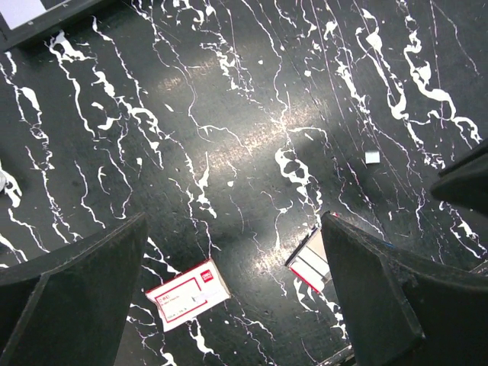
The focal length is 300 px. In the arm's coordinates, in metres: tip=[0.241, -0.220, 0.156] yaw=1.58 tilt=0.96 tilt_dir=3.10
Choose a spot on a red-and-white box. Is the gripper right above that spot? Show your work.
Red-and-white box: at (199, 289)
Going straight down, the gripper lands at: (225, 216)
Offset right in the image ≈ -0.024 m
Offset up in the image ≈ -0.066 m
Image right, in the arm's axes = (cos(yaw), sin(yaw)) = (cos(1.58), sin(1.58)) = (-0.009, 1.000)
Image up, in the arm's axes = (-sin(yaw), cos(yaw)) = (-1.000, -0.009)
Move = offset right × image right + offset up × image up = -0.024 × (-0.009, 1.000) + (-0.066) × (-1.000, -0.009) = (0.066, -0.023) m
Target = tip + move = (0.241, -0.220) + (0.066, -0.023) = (0.307, -0.243) m
Length of the move = √(0.066² + (-0.023)²) = 0.070 m
Lined up (within 0.02 m)? 0.070 ≥ 0.02, so no
